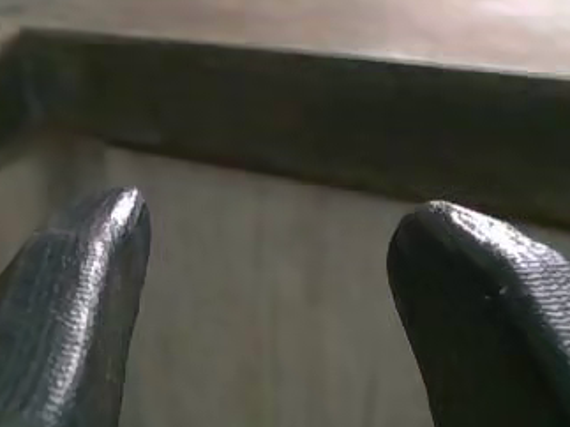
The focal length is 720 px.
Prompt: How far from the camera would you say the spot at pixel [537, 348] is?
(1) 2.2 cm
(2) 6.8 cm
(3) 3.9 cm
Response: (2)

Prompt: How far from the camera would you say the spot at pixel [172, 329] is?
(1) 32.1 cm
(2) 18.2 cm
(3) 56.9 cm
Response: (3)

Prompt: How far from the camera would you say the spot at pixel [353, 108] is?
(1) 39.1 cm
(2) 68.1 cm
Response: (1)

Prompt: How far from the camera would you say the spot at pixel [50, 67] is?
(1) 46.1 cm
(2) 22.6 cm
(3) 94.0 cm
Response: (1)

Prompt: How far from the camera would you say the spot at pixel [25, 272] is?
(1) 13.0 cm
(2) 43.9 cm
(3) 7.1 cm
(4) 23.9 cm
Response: (3)

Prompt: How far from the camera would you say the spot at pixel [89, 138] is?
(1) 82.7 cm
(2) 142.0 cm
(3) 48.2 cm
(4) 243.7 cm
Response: (3)

